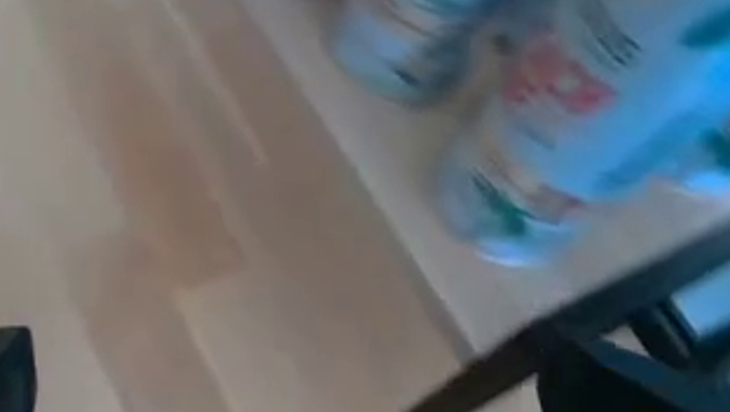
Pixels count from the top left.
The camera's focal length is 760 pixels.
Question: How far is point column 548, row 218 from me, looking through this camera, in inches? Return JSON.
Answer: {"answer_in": 10.2}

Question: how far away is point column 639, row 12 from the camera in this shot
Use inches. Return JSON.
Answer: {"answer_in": 8.1}

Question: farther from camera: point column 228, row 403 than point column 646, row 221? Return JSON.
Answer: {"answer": true}

